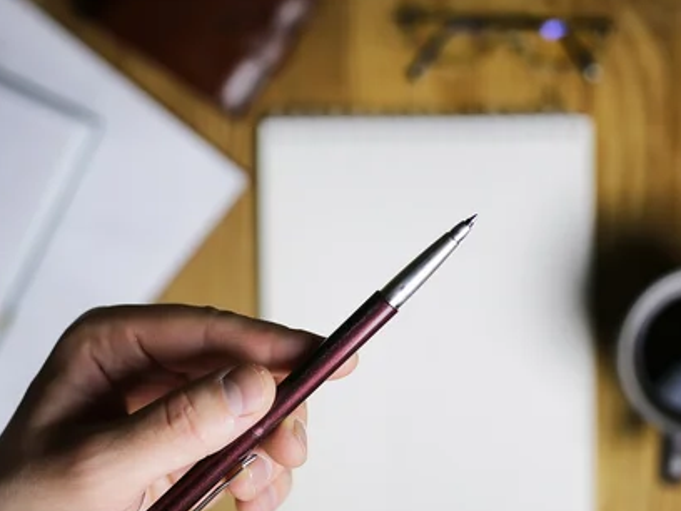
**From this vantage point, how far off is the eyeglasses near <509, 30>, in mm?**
That's 651 mm.

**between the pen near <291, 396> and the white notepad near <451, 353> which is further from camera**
The white notepad is the farther one.

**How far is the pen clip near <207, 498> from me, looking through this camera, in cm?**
53.2 cm from the camera.

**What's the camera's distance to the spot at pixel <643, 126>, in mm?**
It's 651 mm away.

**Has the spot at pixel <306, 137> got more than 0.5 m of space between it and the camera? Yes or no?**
Yes.

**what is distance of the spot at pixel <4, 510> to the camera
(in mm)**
The depth is 535 mm.

